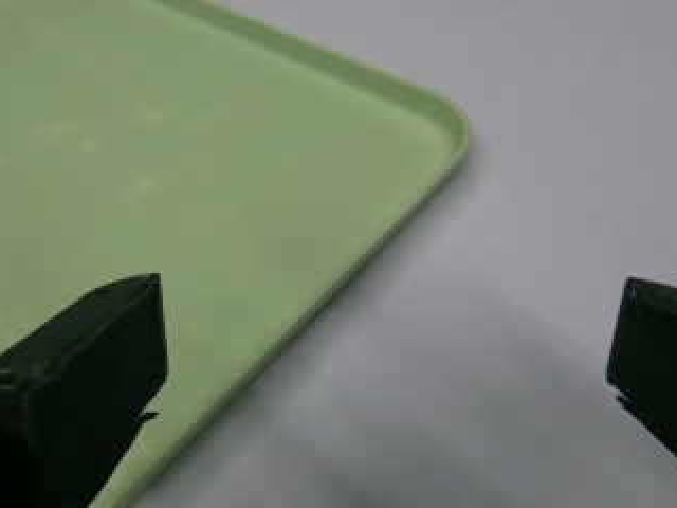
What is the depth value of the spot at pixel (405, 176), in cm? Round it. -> 20 centimetres
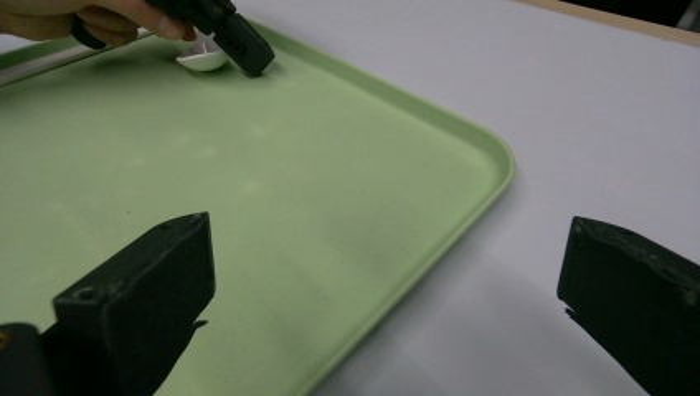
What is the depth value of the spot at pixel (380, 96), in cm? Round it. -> 25 centimetres
